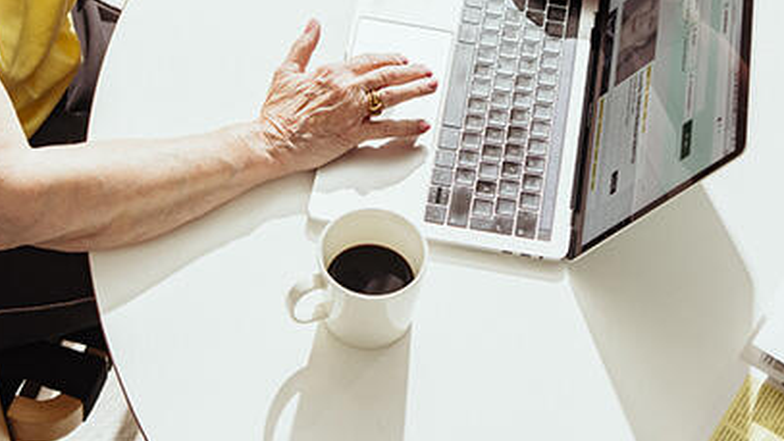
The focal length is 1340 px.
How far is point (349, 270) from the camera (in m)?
1.12
